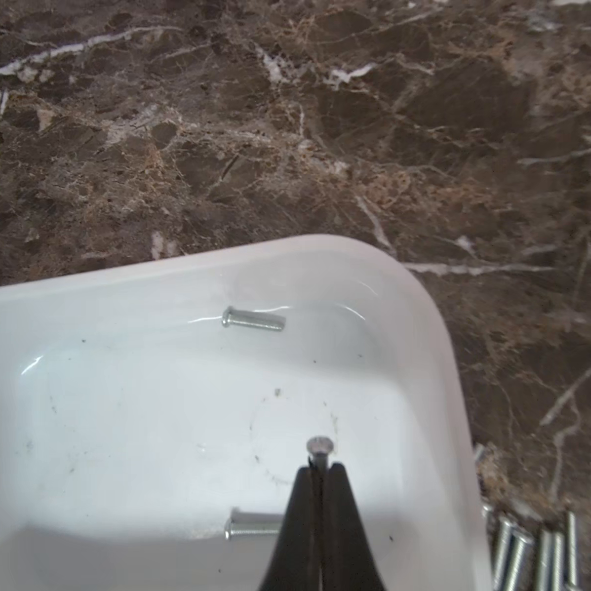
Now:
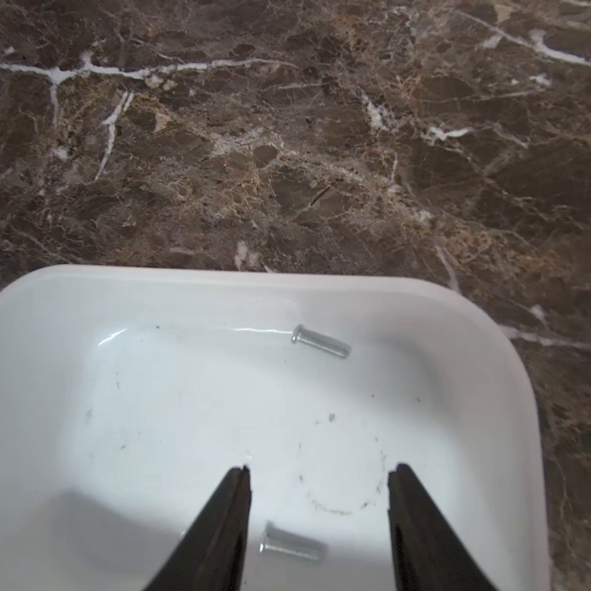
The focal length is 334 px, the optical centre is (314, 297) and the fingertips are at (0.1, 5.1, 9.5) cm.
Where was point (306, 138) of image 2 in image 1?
[204, 107]
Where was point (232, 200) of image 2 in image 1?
[137, 189]
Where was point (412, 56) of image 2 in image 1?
out of view
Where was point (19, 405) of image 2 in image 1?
out of view
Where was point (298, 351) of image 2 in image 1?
[233, 333]
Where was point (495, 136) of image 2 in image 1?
[399, 68]
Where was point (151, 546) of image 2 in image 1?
[120, 558]
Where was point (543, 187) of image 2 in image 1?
[454, 113]
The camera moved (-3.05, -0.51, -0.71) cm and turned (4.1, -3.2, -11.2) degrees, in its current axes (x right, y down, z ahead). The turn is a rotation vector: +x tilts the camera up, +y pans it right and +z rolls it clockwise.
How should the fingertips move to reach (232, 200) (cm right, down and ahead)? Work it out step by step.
Same point in image 1: (137, 189)
Lens distortion: small
Corrected for the turn = (137, 189) rotated by (-4.1, 3.2, 11.2) degrees = (184, 188)
Shift in x = 184 − 232 = -48 px
Pixels from centre = 184 − 314 = -130 px
Depth = (focal length × move right − pixels from centre × move ahead) / shift = (334 × (-3.05) − (-130) × (-0.71)) / (-48) = (-1018.7 − 92.3) / (-48) = -1111 / (-48) = 23.1 cm
Right of the camera ≈ -5.7 cm
Down from the camera ≈ -6.2 cm
From the fingertips = (right, down, depth) − fingertips = (-5.7, -6.2, 23.1) − (0.1, 5.1, 9.5) = (-5.8, -11.3, 13.6) cm
If I closed now, would that point be between the fingertips? no
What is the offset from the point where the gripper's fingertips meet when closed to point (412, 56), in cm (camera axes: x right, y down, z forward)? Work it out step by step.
Same point in image 1: out of view, so can't triangulate
Depth ≈ 23.3 cm
Right of the camera ≈ 6.8 cm
Down from the camera ≈ -15.7 cm
From the fingertips = (right, down, depth) − fingertips = (6.8, -15.7, 23.3) − (0.1, 5.1, 9.5) = (6.7, -20.8, 13.8) cm
If I closed now, would that point be between the fingertips? no
